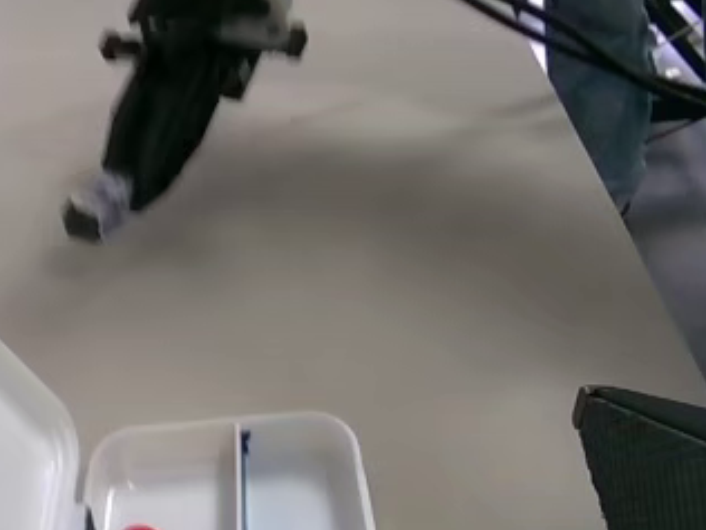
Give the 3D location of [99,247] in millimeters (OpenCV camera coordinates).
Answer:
(-111, -8, 378)

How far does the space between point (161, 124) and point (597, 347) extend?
0.623 feet

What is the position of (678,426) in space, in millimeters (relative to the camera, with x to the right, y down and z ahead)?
(30, 15, 88)

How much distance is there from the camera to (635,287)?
35.0cm

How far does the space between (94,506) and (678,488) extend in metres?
0.216

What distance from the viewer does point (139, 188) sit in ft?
1.203

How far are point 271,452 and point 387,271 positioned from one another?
10.6 cm

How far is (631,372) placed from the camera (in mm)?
312

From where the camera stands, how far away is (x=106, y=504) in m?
0.266

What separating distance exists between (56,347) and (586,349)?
19.4 centimetres

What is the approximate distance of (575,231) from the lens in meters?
0.380

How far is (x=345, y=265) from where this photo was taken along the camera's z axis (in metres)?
0.363

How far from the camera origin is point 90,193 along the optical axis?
36.1 cm

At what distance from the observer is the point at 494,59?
19.85 inches

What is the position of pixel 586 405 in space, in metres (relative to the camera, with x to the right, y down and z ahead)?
(0.027, 0.017, 0.108)

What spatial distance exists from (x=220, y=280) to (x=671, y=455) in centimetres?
28.2

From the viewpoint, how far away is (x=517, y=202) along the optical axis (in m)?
0.398
